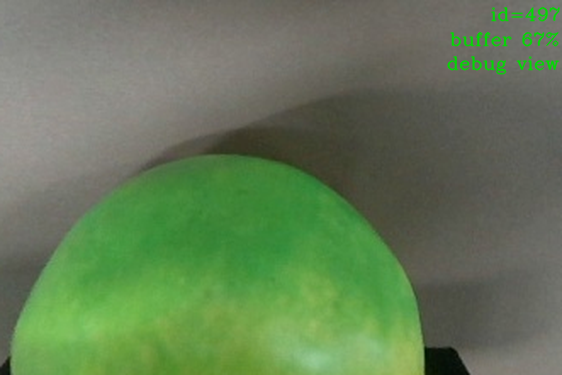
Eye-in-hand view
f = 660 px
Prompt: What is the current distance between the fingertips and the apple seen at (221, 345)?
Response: 6.5 cm.

